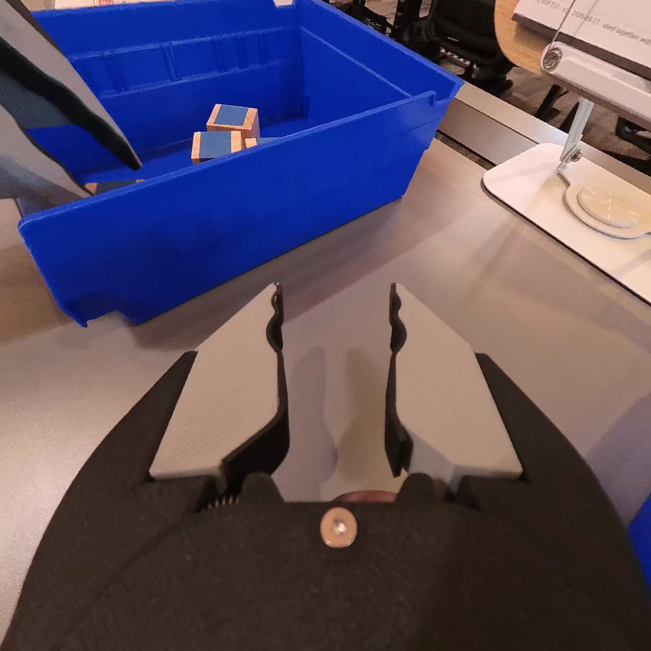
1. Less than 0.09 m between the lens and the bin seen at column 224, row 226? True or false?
false
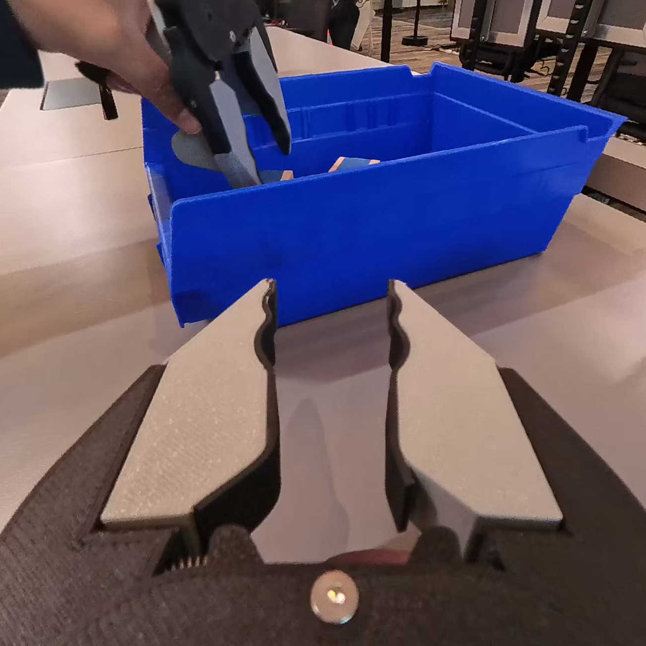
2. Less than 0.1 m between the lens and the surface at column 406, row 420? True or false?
true
